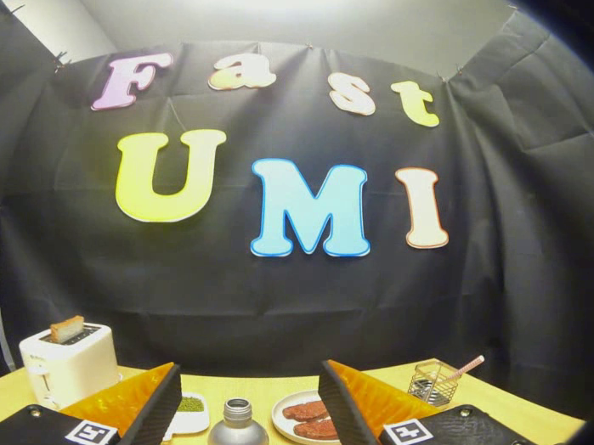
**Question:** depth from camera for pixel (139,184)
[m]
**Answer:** Estimated at 0.639 m.

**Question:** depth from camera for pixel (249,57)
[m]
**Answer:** Estimated at 0.862 m.

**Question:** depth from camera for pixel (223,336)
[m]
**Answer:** Estimated at 0.595 m.

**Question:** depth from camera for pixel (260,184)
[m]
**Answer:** Estimated at 0.715 m.

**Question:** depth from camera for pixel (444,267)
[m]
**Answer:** Estimated at 0.801 m.

